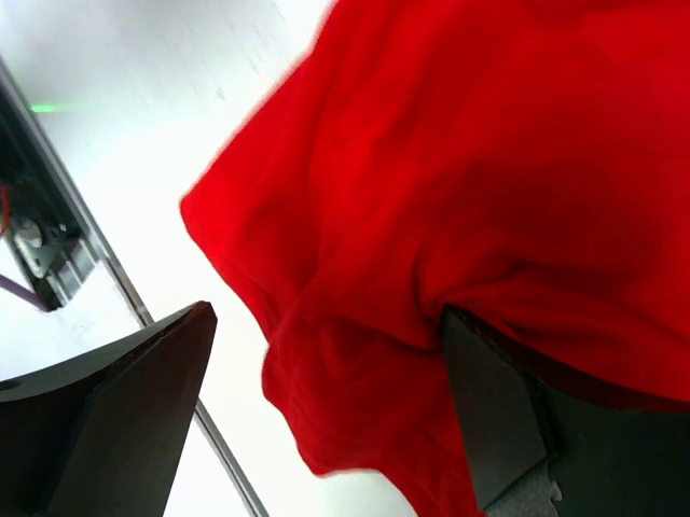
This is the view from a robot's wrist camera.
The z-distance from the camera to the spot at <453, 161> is 12.3cm.
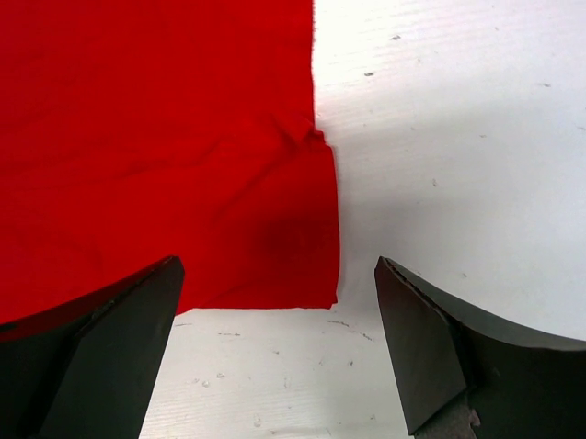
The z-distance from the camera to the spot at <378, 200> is 22.1cm.
